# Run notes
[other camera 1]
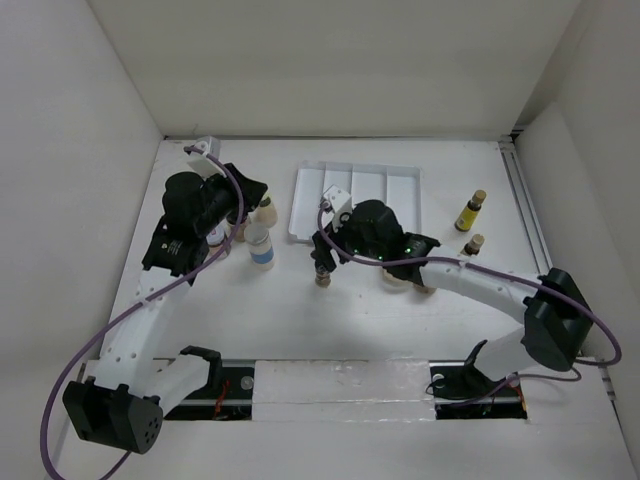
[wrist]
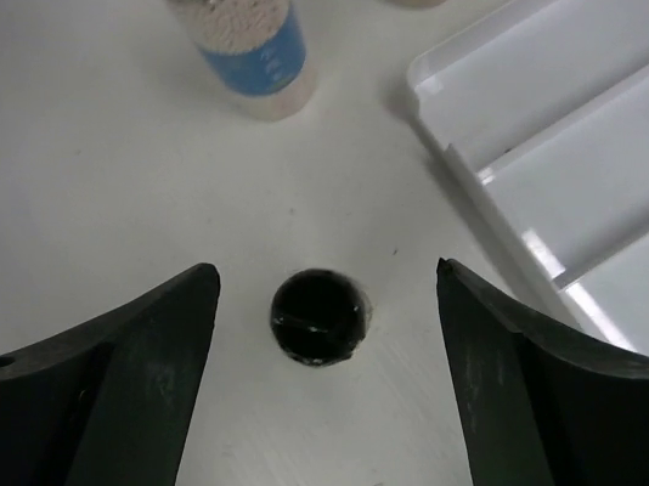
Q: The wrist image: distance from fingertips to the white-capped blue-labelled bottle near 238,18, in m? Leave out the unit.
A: 0.14
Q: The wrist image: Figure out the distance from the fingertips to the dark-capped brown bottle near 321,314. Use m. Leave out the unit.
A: 0.06
